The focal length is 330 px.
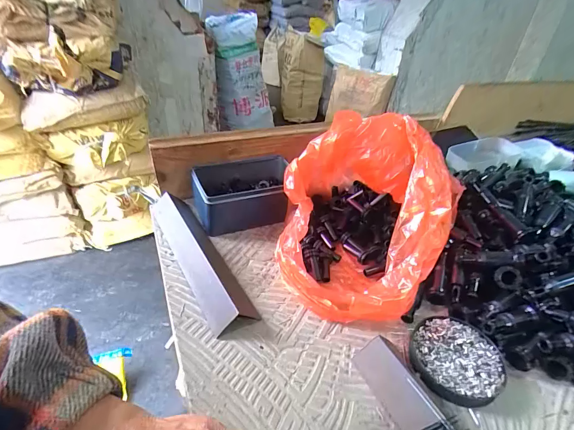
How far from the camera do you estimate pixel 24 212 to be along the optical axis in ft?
4.71

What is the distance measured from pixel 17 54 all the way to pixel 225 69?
139.7 centimetres

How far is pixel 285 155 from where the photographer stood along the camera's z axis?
1.796ft

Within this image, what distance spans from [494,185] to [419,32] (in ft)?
7.56

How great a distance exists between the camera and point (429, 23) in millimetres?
2326

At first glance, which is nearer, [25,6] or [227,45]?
[25,6]

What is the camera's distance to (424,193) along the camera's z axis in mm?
379

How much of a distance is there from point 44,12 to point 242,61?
1.28 meters

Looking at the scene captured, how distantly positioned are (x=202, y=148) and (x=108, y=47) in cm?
111.5

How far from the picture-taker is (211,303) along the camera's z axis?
1.139 ft

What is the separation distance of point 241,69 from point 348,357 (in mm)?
2283

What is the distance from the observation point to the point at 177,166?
1.594ft

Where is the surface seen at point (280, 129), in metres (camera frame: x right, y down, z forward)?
(-0.011, -0.135, 0.525)

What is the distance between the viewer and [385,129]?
1.248 feet

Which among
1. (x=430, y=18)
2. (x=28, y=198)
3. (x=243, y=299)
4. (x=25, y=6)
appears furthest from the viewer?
(x=430, y=18)

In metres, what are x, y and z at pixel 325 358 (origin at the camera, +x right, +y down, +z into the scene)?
(0.037, 0.137, 0.319)

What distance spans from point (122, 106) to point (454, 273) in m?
1.43

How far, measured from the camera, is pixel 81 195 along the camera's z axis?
151.7 cm

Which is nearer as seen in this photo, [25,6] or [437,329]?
[437,329]

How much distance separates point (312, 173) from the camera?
0.43m

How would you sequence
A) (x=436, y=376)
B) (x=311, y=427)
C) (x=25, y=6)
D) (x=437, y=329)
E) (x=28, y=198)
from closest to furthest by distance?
(x=311, y=427) → (x=436, y=376) → (x=437, y=329) → (x=25, y=6) → (x=28, y=198)

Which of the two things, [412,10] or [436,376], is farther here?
[412,10]

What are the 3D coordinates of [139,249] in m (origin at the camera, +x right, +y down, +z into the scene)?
(-0.746, 0.172, 1.685)
